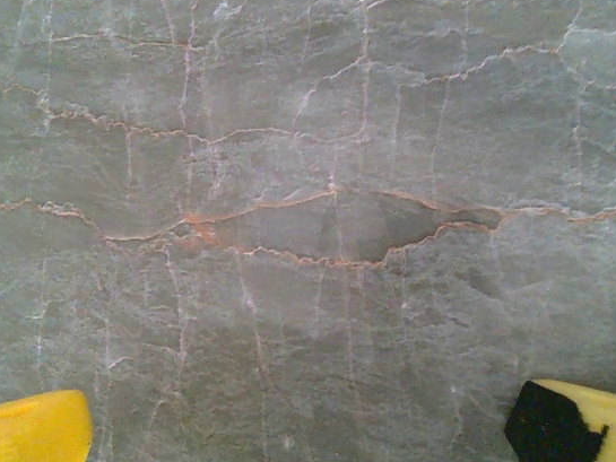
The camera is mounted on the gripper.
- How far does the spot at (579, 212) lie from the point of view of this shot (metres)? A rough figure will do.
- 0.09 m from the camera.
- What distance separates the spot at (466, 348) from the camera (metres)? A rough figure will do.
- It's roughly 0.10 m from the lens.
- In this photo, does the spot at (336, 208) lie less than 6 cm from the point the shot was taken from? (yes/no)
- no
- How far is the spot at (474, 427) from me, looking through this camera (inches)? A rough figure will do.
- About 4 in.
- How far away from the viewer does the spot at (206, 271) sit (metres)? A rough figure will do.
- It's about 0.11 m away.
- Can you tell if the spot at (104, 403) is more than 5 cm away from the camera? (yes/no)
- yes
